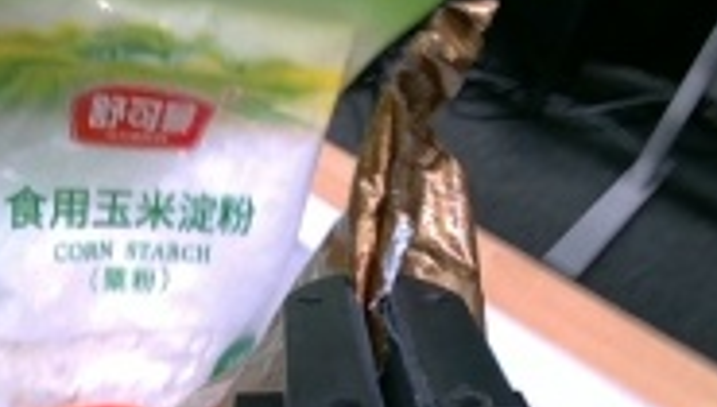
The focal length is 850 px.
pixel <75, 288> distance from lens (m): 0.230
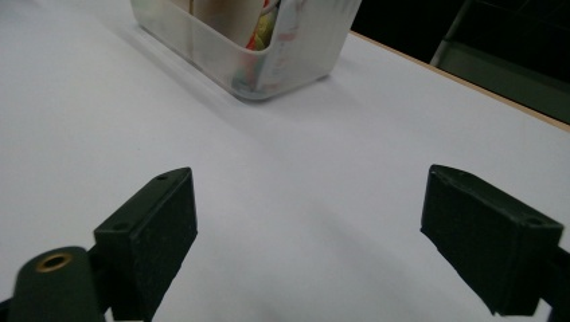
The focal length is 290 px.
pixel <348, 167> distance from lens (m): 0.224
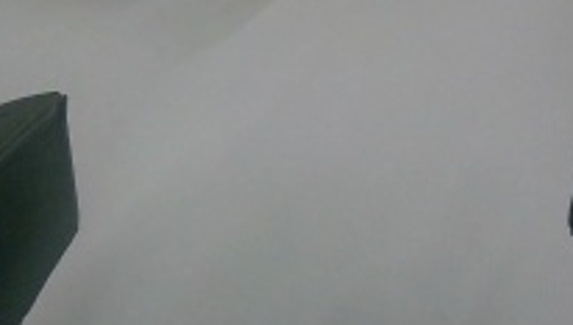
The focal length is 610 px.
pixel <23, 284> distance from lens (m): 0.083
